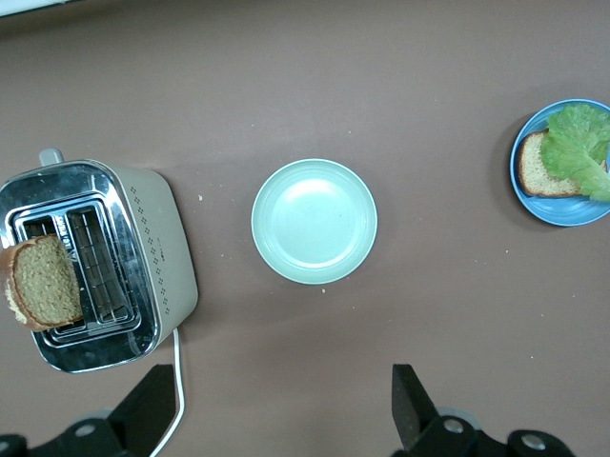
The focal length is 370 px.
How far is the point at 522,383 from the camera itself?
0.635m

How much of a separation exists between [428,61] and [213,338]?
1.890 ft

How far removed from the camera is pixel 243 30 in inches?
22.80

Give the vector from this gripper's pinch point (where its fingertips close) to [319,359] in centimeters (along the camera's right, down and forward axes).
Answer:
(3.0, 15.4, 46.4)

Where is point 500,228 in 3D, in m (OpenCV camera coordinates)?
(0.320, -0.006, 0.611)

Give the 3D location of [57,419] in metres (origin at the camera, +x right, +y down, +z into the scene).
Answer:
(-0.435, 0.325, 0.636)

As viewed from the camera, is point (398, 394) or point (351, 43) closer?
point (398, 394)

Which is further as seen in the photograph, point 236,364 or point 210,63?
point 236,364

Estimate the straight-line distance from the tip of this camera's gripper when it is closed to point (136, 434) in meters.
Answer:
0.065

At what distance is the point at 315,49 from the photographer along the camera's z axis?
582 mm

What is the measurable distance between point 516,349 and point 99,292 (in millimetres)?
651

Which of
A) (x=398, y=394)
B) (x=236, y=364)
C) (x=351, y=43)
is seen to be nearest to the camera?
(x=398, y=394)

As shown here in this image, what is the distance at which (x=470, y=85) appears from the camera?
23.21 inches

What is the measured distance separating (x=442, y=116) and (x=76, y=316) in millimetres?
593

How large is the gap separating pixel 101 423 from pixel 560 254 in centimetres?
70.2

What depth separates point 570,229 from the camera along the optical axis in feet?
2.006

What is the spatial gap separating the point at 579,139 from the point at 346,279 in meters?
0.417

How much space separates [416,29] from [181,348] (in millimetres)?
650

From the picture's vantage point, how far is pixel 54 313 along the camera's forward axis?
417 mm

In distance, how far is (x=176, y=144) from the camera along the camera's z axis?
59.4 centimetres

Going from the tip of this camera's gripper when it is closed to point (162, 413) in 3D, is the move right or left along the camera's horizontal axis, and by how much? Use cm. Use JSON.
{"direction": "left", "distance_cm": 4.5}

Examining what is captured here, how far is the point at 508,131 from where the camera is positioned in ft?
1.958

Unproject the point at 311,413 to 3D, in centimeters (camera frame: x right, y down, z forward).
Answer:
(0.5, 31.5, 63.8)

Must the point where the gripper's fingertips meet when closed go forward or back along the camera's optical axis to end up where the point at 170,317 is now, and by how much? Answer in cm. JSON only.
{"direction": "forward", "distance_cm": 31.3}

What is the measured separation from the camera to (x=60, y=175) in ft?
1.364

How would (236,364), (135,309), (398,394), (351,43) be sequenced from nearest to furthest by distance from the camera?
(398,394) < (135,309) < (351,43) < (236,364)

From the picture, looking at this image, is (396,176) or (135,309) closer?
(135,309)
